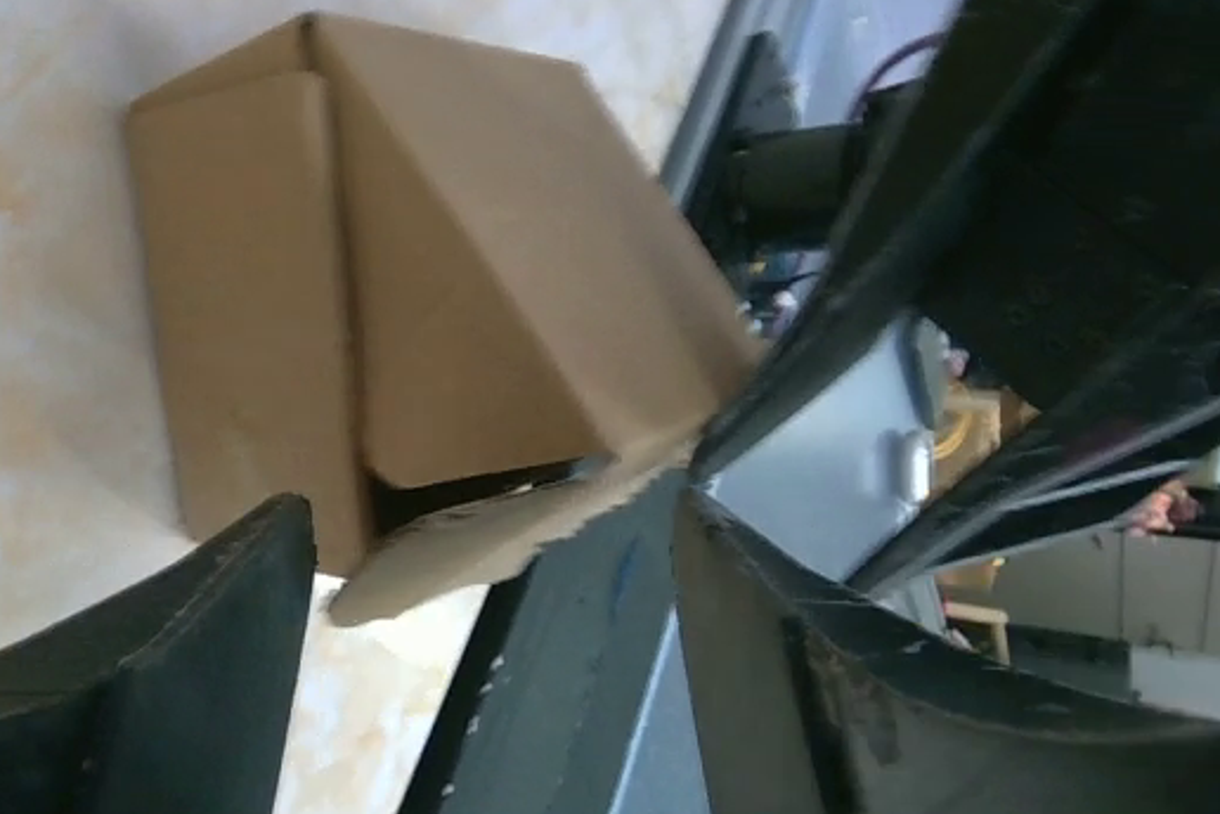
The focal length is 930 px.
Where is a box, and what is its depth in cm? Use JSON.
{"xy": [431, 289], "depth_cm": 16.8}
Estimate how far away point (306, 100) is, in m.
0.171
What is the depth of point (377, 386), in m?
0.178
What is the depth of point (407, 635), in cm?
29.5
